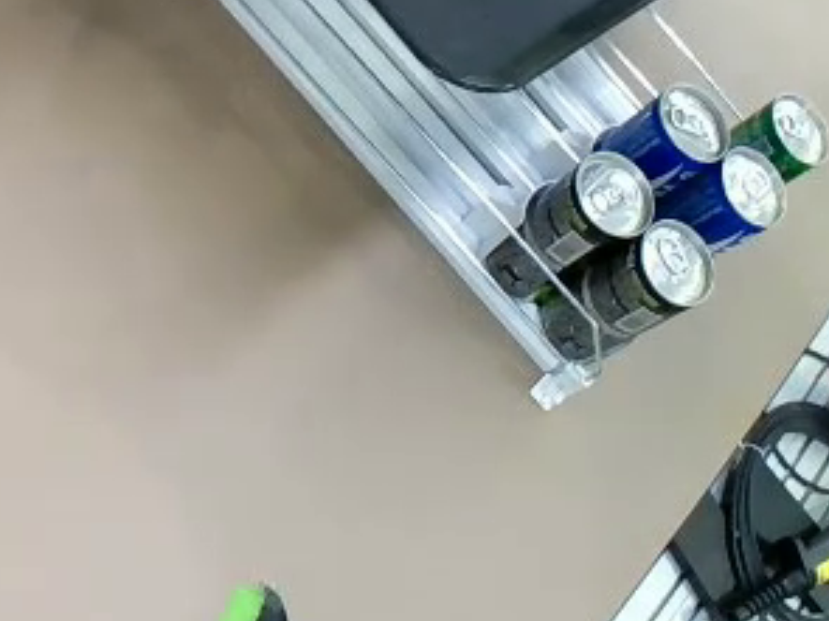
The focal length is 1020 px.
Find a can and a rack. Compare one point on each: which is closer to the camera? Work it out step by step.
Can: pixel (597, 206), depth ≈ 54.8 cm
Rack: pixel (459, 155), depth ≈ 66.4 cm
Compare the depths: 54.8 < 66.4
Closer: can
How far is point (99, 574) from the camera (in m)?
0.485
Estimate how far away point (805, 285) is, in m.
0.800
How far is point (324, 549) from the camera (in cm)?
54.7
